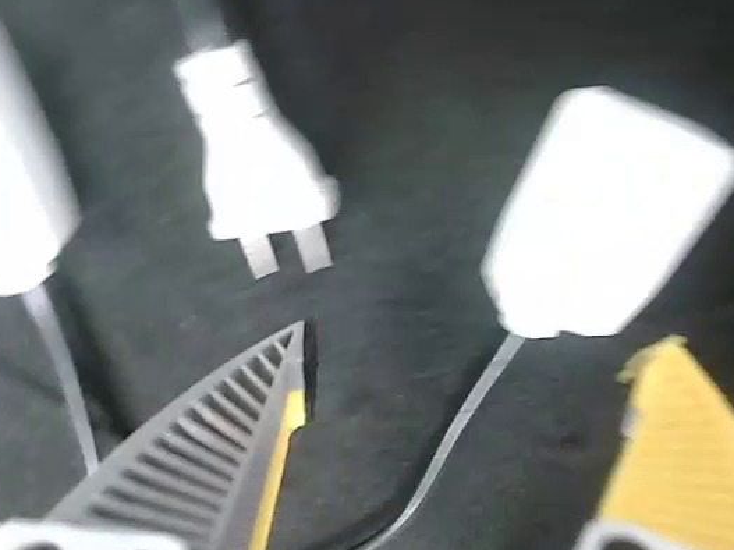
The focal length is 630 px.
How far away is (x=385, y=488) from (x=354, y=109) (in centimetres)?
11.8

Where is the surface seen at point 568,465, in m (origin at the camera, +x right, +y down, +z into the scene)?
(0.060, 0.056, 0.195)

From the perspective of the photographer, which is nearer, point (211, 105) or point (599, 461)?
point (211, 105)

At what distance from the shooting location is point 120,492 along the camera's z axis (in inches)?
3.35

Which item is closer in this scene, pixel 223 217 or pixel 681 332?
pixel 223 217

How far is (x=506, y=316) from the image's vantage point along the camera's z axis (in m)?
0.150

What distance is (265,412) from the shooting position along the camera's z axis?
102mm

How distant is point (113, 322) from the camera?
0.524ft

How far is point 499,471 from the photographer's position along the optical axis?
19.5cm

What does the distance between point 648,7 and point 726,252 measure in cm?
6.5

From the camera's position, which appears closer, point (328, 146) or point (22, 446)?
point (328, 146)

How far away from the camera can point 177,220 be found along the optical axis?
0.146m

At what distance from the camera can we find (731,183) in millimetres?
148

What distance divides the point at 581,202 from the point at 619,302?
2.4 centimetres

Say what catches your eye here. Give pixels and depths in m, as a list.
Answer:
- socket block [609, 217]: 0.125 m
- loose plug [254, 176]: 0.129 m

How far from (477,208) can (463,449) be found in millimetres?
78

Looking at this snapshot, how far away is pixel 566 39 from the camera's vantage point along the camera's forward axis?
0.129 m

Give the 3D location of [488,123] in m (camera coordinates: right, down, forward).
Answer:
(0.026, -0.033, 0.138)
